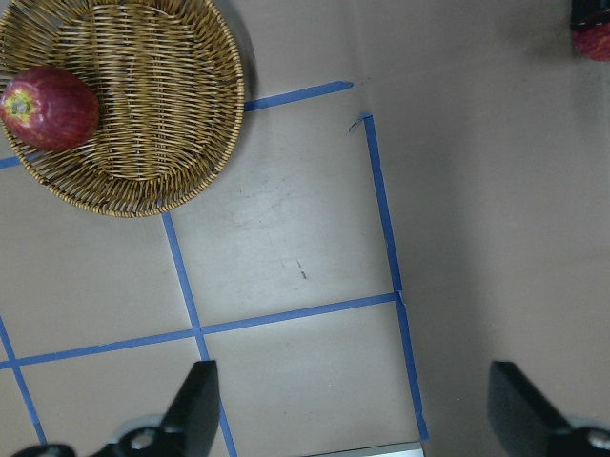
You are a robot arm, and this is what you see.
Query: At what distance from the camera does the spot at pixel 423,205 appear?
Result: approx. 47.9 centimeters
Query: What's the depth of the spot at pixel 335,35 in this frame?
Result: approx. 44.3 centimeters
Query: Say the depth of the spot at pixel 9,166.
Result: approx. 48.7 centimeters
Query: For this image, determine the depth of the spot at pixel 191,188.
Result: approx. 44.9 centimeters
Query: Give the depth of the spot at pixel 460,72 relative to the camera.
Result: approx. 44.7 centimeters
